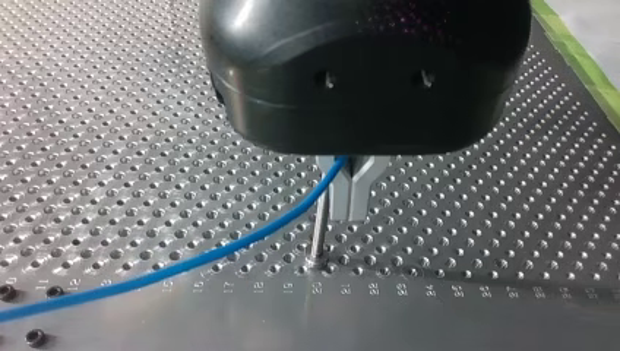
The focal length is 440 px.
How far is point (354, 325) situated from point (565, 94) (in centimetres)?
41.2

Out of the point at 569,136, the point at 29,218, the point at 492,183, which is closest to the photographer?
the point at 29,218

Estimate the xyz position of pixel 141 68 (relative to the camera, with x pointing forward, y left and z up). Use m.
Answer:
(0.489, 0.191, 0.133)

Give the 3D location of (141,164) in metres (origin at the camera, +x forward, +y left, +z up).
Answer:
(0.380, 0.148, 0.021)

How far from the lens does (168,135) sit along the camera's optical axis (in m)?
0.411

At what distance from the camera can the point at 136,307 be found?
284 millimetres

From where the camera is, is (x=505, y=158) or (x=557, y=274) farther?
(x=505, y=158)

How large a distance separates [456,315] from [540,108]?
1.006 feet

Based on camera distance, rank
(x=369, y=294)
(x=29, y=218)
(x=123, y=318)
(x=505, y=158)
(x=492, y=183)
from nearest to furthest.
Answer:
(x=123, y=318), (x=369, y=294), (x=29, y=218), (x=492, y=183), (x=505, y=158)

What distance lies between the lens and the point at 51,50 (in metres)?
0.499

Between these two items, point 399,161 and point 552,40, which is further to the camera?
point 552,40

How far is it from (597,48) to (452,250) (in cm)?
48.4

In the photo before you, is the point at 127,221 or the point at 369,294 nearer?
the point at 369,294

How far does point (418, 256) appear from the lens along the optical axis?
33.4cm

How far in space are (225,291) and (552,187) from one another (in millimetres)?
302

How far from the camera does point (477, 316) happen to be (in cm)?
30.1

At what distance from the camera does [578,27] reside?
683 millimetres

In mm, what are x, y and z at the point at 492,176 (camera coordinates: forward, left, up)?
(408, -162, 12)

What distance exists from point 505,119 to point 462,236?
0.628 ft

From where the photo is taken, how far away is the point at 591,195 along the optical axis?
0.400 m

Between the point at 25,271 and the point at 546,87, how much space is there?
556 mm

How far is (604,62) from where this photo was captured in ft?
1.980

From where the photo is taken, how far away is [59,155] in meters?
0.379
